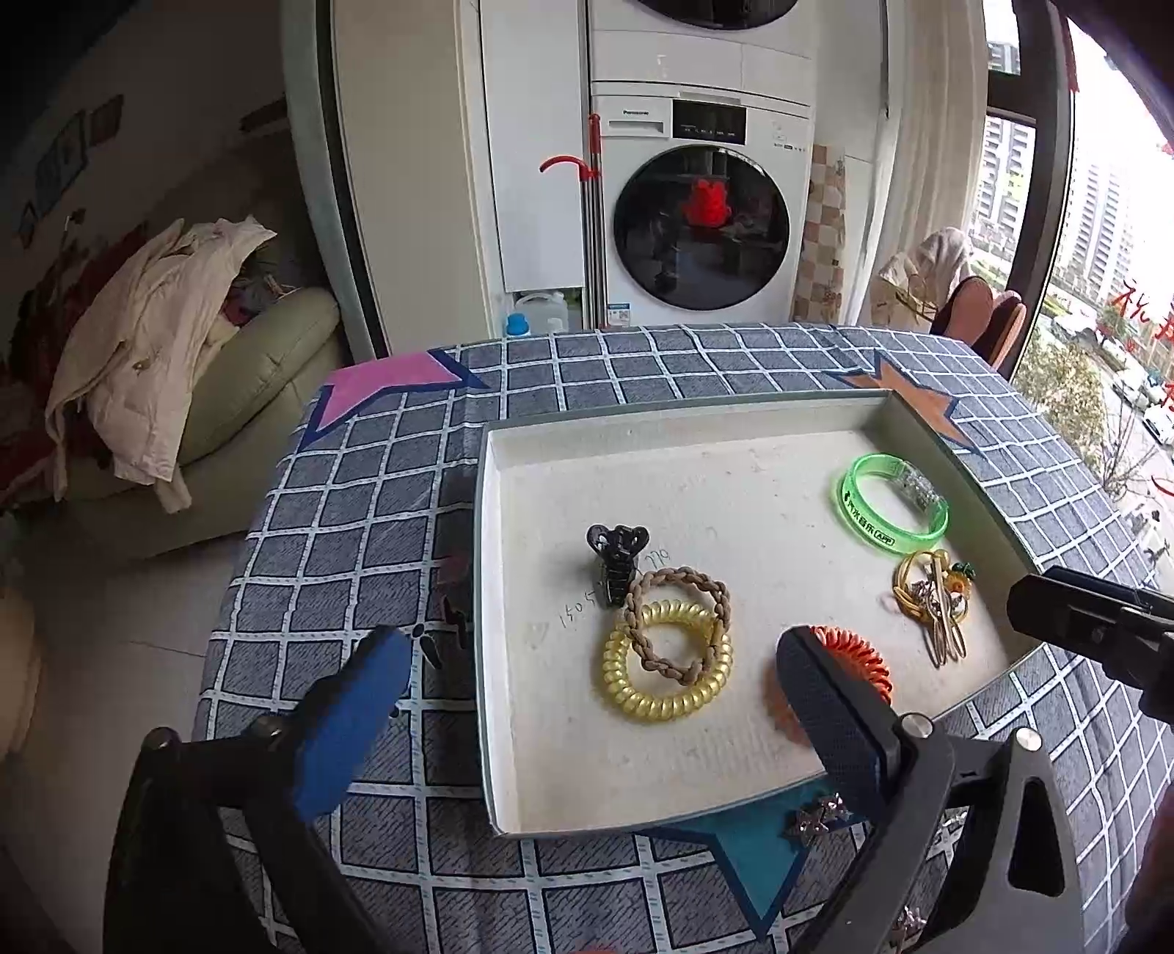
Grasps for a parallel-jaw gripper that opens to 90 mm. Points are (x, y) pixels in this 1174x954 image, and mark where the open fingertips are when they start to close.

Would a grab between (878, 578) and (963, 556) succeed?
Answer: Yes

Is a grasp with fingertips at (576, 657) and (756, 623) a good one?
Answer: Yes

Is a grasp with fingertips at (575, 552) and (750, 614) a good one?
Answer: Yes

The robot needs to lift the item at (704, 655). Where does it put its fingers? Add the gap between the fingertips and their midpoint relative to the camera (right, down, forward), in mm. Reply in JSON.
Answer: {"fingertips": [[651, 549], [667, 729]], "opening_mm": 90, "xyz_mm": [29, 56, 191]}

